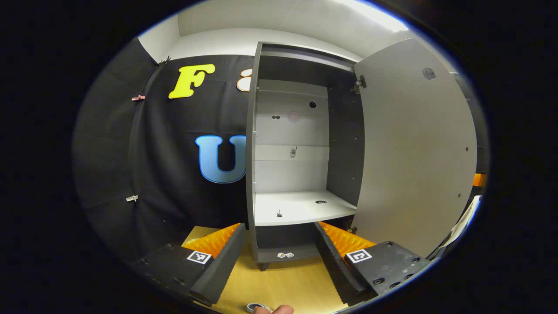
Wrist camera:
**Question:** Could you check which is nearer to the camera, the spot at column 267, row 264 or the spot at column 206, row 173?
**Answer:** the spot at column 267, row 264

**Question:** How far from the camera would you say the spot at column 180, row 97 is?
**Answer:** 24.9 inches

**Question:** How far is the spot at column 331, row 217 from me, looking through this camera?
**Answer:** 14.4 inches

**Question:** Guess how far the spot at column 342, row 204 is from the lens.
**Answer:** 18.1 inches

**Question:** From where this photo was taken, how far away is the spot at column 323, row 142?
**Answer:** 25.9 inches

